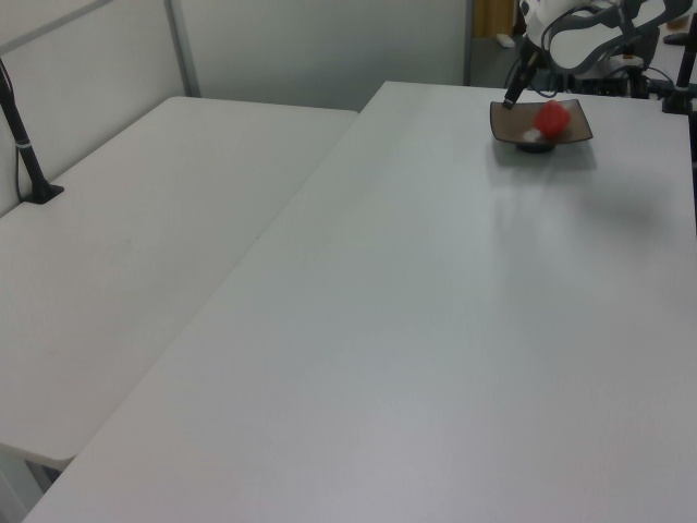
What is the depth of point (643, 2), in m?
1.025
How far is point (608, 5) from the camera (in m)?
1.152
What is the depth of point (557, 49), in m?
1.152
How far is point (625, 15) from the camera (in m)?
1.051
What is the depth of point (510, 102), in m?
1.411
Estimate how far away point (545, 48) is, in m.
1.283
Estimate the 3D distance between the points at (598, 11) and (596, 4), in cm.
2.5
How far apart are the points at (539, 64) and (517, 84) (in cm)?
5.5
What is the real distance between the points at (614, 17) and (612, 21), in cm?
0.6
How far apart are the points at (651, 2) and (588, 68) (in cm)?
15.3
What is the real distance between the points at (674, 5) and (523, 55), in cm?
36.4
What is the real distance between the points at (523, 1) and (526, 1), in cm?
1.0
